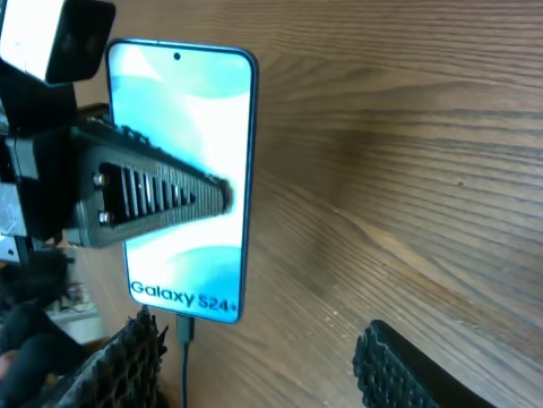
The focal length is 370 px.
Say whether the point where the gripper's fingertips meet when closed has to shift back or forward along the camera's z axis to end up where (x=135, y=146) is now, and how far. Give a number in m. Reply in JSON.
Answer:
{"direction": "forward", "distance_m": 0.086}

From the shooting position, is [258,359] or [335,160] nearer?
[335,160]

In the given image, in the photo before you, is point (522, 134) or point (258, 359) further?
point (258, 359)

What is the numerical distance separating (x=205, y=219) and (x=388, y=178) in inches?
6.18

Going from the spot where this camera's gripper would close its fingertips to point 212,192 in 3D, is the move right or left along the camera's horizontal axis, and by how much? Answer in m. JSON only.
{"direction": "left", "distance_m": 0.029}

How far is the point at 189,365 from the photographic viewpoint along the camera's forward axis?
0.487m

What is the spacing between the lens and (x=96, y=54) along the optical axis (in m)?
0.188

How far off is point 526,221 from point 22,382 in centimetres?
189.4

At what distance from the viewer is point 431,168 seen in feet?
0.864

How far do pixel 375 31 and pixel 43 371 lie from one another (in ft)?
6.087

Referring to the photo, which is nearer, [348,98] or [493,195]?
[493,195]

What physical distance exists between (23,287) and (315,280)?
3.554 m

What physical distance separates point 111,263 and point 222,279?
571 millimetres

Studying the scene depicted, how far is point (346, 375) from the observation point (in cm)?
30.8

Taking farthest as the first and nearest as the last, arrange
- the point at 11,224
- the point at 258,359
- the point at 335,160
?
the point at 258,359, the point at 335,160, the point at 11,224

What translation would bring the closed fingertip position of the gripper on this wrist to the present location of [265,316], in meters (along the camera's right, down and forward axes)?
(-0.006, 0.083, 0.289)

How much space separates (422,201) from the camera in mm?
267

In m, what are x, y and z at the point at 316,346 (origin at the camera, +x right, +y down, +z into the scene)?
(0.041, 0.128, 0.332)

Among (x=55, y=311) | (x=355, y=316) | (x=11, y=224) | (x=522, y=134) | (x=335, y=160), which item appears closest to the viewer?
(x=11, y=224)

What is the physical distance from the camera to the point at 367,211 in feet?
0.984

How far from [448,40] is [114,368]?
0.286 meters

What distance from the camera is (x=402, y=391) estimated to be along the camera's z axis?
73 millimetres

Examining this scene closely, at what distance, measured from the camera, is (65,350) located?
164.9cm

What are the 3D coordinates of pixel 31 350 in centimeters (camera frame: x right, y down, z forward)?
(-101.7, 62.1, 154.0)

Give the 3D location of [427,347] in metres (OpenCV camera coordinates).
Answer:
(0.110, 0.101, 0.260)

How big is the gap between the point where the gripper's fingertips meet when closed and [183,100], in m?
0.127

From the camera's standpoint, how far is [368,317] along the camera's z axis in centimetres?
29.5
